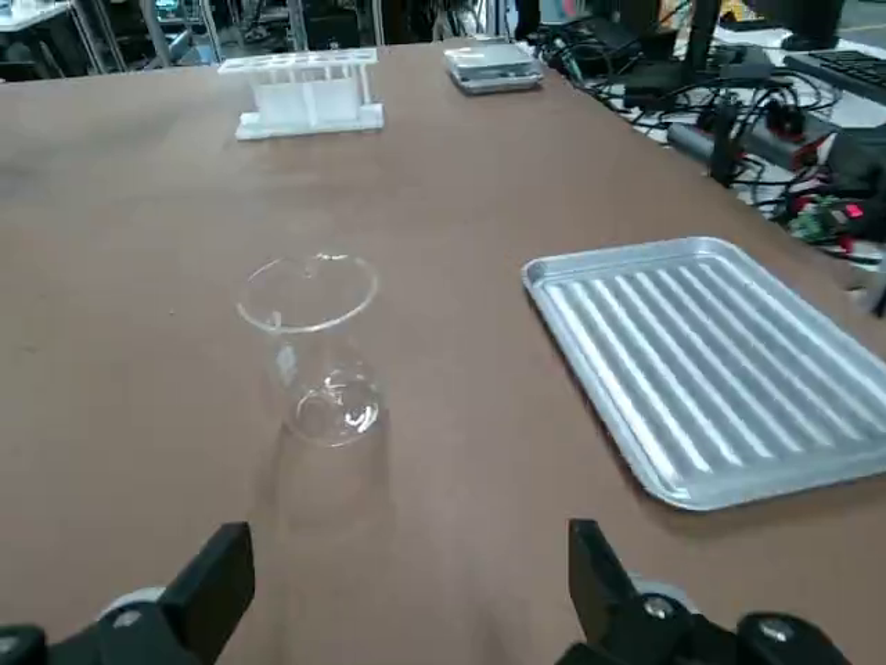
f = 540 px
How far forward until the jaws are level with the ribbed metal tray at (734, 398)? Something like 199 mm.
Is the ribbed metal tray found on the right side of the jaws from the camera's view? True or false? true
